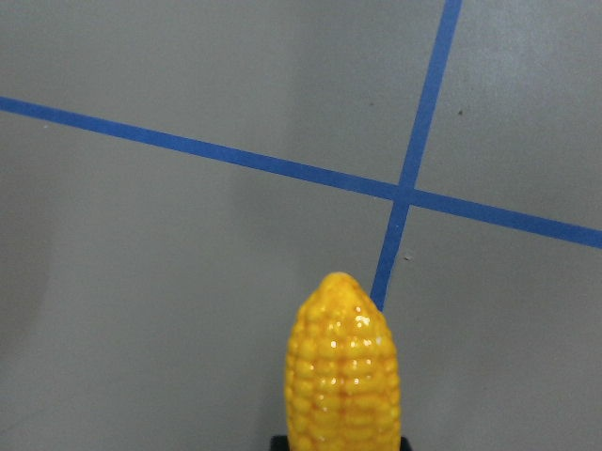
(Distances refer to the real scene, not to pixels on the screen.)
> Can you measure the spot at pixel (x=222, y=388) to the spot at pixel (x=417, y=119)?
218 mm
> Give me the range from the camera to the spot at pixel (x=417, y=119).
274 mm
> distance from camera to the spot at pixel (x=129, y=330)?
304 mm
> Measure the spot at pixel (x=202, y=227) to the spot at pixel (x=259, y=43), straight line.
131 mm
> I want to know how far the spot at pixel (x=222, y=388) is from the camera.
291 mm
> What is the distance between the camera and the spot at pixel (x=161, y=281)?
301 mm
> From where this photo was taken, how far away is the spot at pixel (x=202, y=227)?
296 mm
